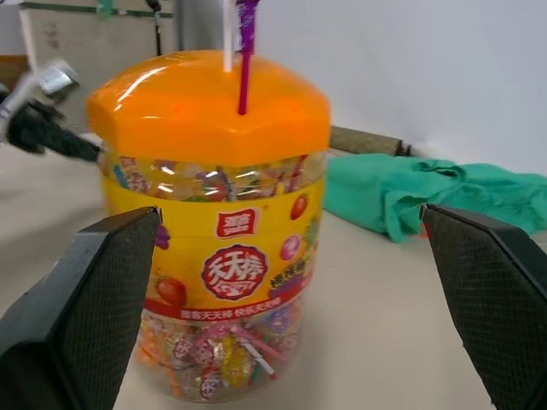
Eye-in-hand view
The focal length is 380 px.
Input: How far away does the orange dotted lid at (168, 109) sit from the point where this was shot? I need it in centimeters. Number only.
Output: 16.3
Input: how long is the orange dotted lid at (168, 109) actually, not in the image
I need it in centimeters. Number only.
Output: 12.1
